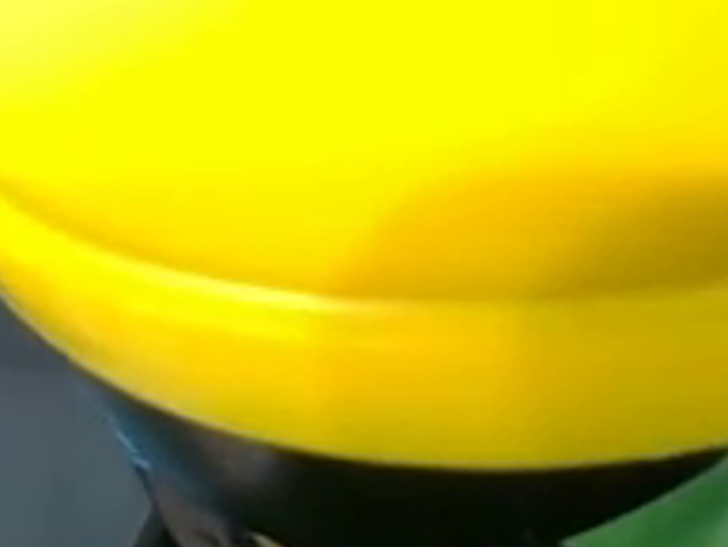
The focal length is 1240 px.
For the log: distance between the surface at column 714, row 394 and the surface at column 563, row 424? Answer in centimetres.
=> 0.6 cm
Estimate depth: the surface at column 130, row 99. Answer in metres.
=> 0.053 m
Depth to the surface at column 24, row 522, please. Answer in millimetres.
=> 268 mm
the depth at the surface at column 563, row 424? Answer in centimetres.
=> 4.9 cm
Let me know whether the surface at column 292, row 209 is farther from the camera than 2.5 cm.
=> yes
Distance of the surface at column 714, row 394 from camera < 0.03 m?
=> no
